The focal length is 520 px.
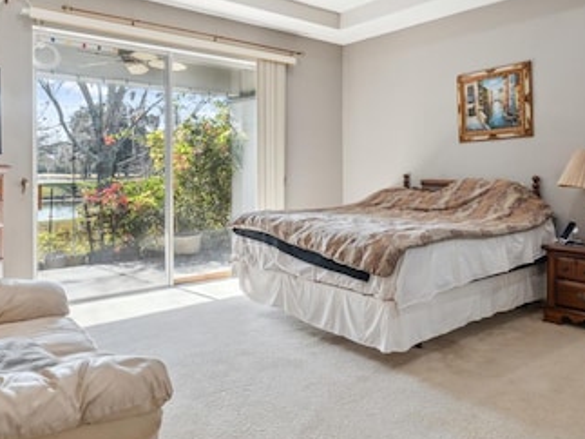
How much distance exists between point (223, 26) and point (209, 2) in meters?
0.53

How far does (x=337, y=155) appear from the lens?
243 inches

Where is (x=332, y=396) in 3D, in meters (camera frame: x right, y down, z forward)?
(0.21, 0.86, 2.68)

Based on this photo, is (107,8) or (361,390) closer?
(361,390)

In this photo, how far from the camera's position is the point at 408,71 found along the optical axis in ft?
17.3

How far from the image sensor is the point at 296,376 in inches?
116

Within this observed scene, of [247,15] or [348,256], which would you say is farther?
[247,15]

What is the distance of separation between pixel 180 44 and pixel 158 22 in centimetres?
28

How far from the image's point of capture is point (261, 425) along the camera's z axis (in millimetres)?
2440

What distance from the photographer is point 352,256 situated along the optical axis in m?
3.03

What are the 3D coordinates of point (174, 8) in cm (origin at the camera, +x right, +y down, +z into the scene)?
(-109, -199, 478)

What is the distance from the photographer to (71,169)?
462 cm

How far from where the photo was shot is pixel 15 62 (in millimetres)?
4118

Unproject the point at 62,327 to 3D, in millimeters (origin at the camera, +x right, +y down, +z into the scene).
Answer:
(-879, 402, 2206)

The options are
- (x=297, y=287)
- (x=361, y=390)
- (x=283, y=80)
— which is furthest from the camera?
(x=283, y=80)

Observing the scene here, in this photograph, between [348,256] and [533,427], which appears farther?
[348,256]

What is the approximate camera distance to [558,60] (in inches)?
153

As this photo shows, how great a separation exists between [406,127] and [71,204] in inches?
129

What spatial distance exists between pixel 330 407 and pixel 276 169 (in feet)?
11.1

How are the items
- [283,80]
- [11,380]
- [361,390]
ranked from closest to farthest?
1. [11,380]
2. [361,390]
3. [283,80]

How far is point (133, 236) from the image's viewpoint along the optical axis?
5030 millimetres

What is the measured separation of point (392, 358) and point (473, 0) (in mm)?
3164

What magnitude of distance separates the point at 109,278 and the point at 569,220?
401cm
